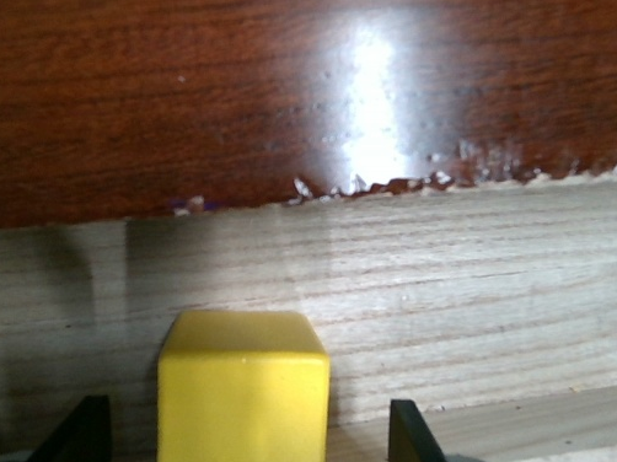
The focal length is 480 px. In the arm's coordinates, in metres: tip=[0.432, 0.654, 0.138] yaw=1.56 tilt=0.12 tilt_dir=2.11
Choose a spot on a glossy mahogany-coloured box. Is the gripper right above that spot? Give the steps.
Glossy mahogany-coloured box: at (259, 64)
Going straight down, the gripper lands at: (254, 410)
Gap right in the picture ≈ 0.000 m
Gap up in the picture ≈ 0.096 m
Picture right, in the arm's axes = (cos(yaw), sin(yaw)) = (cos(1.56), sin(1.56)) = (0.011, 1.000)
Picture up, in the arm's axes = (-sin(yaw), cos(yaw)) = (-1.000, 0.011)
Move = gap right · picture right + gap up · picture up = 0.000 · (0.011, 1.000) + 0.096 · (-1.000, 0.011) = (-0.096, 0.001) m
New position = tip + move = (0.432, 0.654) + (-0.096, 0.001) = (0.336, 0.655) m
Distance to move = √((-0.096)² + 0.001²) = 0.096 m
Lined up (within 0.02 m)? 0.096 ≥ 0.02, so no
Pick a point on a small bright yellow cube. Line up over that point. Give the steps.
Small bright yellow cube: at (242, 413)
Going straight down, the gripper lands at: (254, 410)
Gap right in the picture ≈ -0.004 m
Gap up in the picture ≈ 0.011 m
Picture right, in the arm's axes = (cos(yaw), sin(yaw)) = (cos(1.56), sin(1.56)) = (0.011, 1.000)
Picture up, in the arm's axes = (-sin(yaw), cos(yaw)) = (-1.000, 0.011)
Move = gap right · picture right + gap up · picture up = -0.004 · (0.011, 1.000) + 0.011 · (-1.000, 0.011) = (-0.011, -0.004) m
New position = tip + move = (0.432, 0.654) + (-0.011, -0.004) = (0.421, 0.650) m
Distance to move = √((-0.011)² + (-0.004)²) = 0.012 m
Lined up before moving (within 0.02 m)? 0.012 < 0.02, so yes
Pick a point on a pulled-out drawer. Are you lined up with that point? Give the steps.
Pulled-out drawer: at (479, 311)
Going straight down, the gripper lands at: (254, 410)
Gap right in the picture ≈ 0.093 m
Gap up in the picture ≈ 0.027 m
Picture right, in the arm's axes = (cos(yaw), sin(yaw)) = (cos(1.56), sin(1.56)) = (0.011, 1.000)
Picture up, in the arm's axes = (-sin(yaw), cos(yaw)) = (-1.000, 0.011)
Move = gap right · picture right + gap up · picture up = 0.093 · (0.011, 1.000) + 0.027 · (-1.000, 0.011) = (-0.026, 0.093) m
New position = tip + move = (0.432, 0.654) + (-0.026, 0.093) = (0.406, 0.747) m
Distance to move = √((-0.026)² + 0.093²) = 0.097 m
Lined up (within 0.02 m)? 0.097 ≥ 0.02, so no
